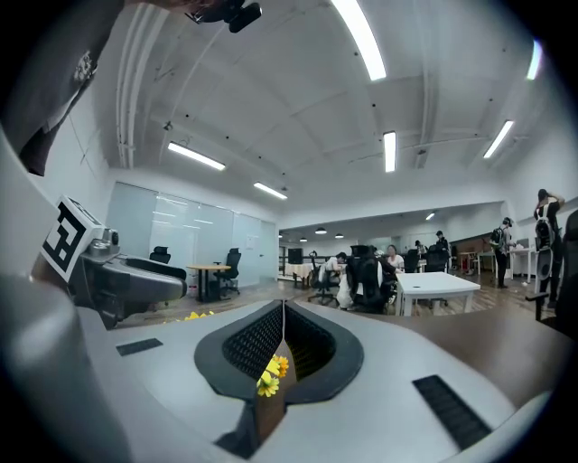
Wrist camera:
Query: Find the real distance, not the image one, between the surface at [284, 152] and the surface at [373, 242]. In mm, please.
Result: 5138 mm
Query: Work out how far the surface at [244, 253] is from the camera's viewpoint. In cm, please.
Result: 428.7 cm
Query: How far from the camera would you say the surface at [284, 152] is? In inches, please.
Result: 130.4 in
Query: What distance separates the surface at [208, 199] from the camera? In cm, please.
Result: 352.3 cm
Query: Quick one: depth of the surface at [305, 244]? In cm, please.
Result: 621.7 cm
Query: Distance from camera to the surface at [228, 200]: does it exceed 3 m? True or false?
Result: true
